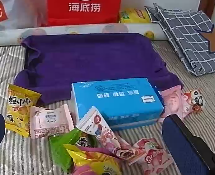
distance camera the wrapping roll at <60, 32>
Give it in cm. 50 centimetres, roughly.
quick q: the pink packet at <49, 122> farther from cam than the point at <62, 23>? No.
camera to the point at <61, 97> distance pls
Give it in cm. The camera is 37 centimetres from the point at <61, 97>.
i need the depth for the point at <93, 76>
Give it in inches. Estimated at 18 inches.
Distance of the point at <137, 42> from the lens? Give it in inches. Depth: 22 inches.
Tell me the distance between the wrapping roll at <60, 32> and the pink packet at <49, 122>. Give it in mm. My estimate is 297 millimetres.
